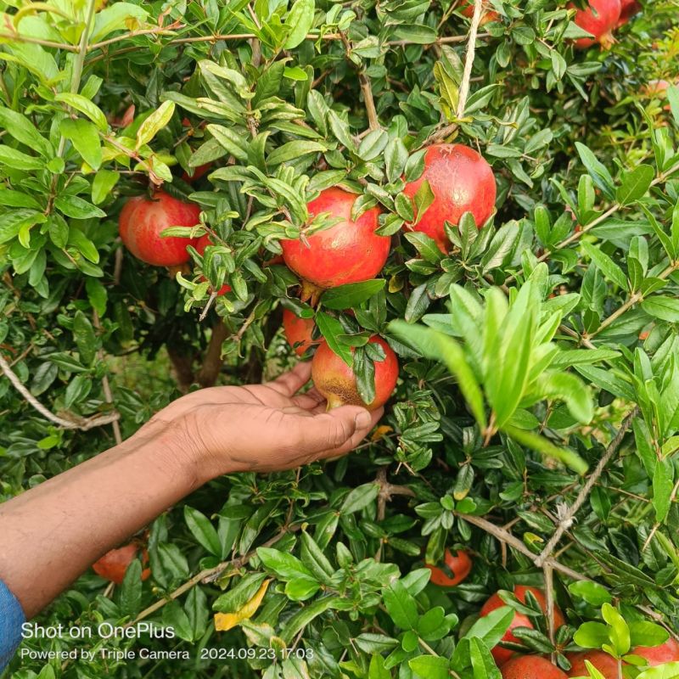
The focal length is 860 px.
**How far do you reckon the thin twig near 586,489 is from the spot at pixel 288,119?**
approximately 35.8 centimeters

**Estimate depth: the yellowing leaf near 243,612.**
approximately 68.0 centimeters

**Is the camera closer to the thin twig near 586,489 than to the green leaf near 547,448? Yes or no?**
no

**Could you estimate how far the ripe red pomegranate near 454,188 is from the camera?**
approximately 65.1 centimeters

